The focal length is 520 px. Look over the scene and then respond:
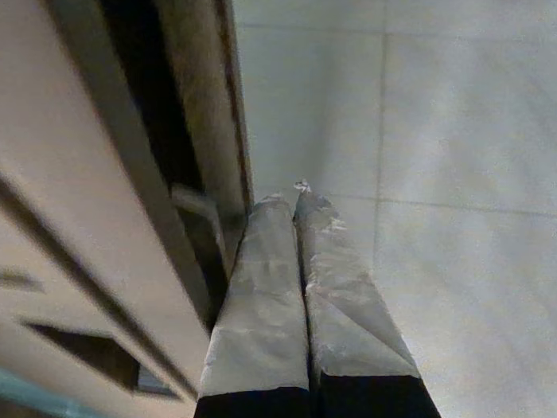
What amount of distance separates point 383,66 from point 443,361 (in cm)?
82.0

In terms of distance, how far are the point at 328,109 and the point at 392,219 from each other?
360mm

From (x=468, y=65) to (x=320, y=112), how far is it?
0.443m

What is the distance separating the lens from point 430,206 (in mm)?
1306

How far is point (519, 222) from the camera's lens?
1.285m

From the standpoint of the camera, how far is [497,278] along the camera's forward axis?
1.221 meters

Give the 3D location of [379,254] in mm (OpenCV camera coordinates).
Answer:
(236, 109, 1247)

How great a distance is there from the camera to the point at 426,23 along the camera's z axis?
1569mm

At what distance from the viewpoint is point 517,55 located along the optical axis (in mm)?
1510

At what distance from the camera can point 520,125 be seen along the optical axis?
1.408m

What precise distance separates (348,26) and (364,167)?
18.78 inches

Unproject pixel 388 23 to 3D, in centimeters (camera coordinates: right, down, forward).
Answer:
(31.8, -54.1, 156.9)

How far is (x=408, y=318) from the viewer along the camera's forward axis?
117.7 centimetres

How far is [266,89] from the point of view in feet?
4.809

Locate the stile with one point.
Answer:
[205,105]
